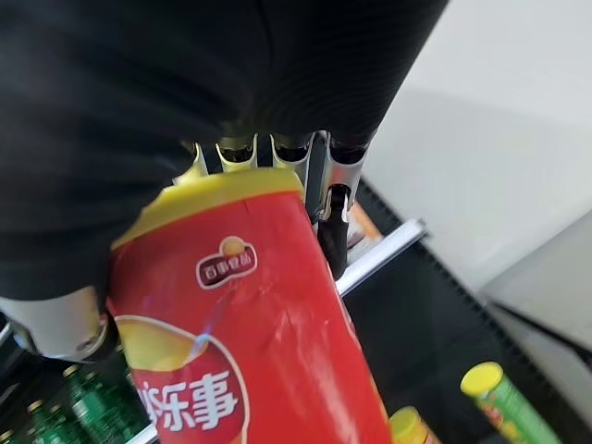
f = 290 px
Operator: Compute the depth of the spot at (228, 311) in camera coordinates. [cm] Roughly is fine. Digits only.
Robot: 10
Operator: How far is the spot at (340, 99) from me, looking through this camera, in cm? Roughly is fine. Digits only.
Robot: 8
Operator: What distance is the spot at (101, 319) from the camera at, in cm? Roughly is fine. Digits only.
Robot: 9
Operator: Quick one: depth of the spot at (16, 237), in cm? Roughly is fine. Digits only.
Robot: 6
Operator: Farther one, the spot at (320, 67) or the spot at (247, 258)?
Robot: spot at (247, 258)
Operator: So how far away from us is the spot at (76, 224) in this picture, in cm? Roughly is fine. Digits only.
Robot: 6
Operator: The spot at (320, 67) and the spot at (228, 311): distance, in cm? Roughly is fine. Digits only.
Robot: 8
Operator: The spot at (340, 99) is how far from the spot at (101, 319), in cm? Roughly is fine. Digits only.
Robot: 10
